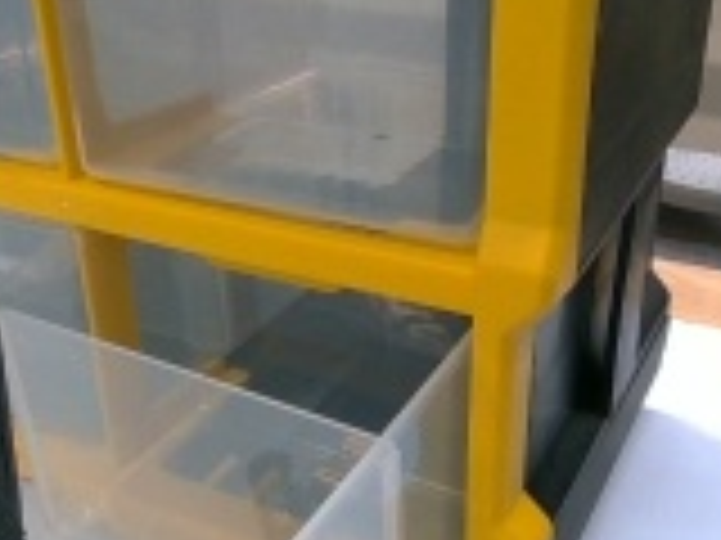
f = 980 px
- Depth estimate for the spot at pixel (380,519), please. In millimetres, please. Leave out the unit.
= 189
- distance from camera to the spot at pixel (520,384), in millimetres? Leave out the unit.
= 217
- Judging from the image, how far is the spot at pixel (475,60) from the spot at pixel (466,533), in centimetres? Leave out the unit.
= 11.3
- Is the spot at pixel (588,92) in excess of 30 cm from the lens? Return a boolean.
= false
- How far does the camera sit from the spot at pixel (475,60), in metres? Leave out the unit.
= 0.194
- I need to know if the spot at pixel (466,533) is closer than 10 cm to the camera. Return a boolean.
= false
